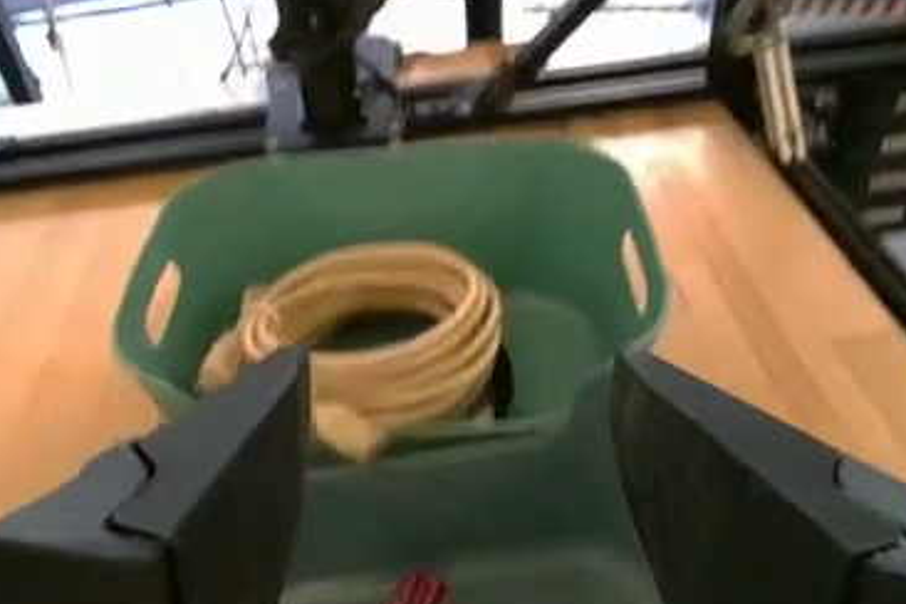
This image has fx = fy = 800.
The gripper tips — how far from the teal bin at column 528, row 201? (in centimeters)
42.3 centimetres
